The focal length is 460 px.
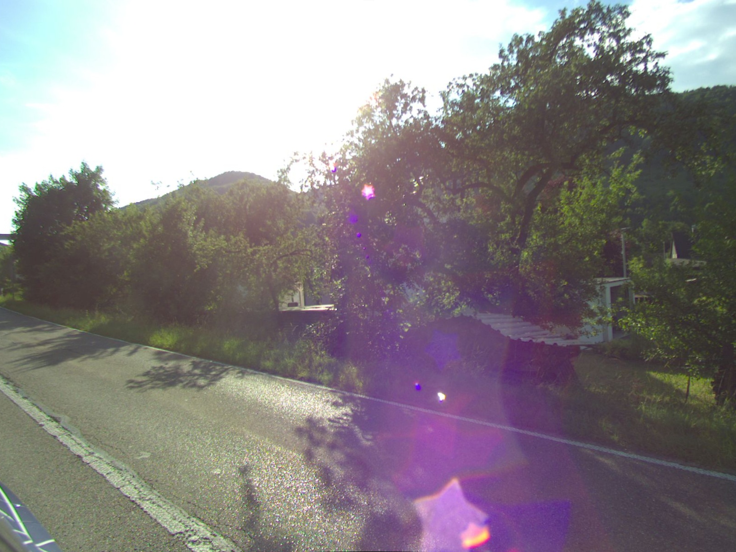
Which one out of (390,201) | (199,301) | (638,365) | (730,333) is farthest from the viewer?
(199,301)

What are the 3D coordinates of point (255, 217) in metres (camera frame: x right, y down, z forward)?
(-5.15, -2.63, 21.16)

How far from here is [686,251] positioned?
2966 inches

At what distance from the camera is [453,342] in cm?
870

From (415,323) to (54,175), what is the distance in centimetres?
2925

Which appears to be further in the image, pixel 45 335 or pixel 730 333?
pixel 45 335

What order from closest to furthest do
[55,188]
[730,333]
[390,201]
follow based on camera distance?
[730,333] → [390,201] → [55,188]

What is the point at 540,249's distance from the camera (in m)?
11.4

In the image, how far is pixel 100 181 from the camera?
1183 inches

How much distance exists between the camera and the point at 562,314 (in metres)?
9.98

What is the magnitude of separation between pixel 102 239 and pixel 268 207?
1099 cm

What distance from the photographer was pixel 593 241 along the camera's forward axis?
1080 cm

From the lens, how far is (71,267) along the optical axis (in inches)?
975

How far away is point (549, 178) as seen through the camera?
1122cm

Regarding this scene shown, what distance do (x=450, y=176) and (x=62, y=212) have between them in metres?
26.8

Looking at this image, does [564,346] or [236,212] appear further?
[236,212]

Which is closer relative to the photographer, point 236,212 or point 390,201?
point 390,201

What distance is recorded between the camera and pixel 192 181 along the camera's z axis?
23.5 m

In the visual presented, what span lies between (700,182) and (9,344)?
15146 millimetres

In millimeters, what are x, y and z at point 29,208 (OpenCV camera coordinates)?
(-20067, -3916, 27398)

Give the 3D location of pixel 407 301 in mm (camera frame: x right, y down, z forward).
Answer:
(819, 507, 9337)

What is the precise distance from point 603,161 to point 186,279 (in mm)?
14095

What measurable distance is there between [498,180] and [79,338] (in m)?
11.9
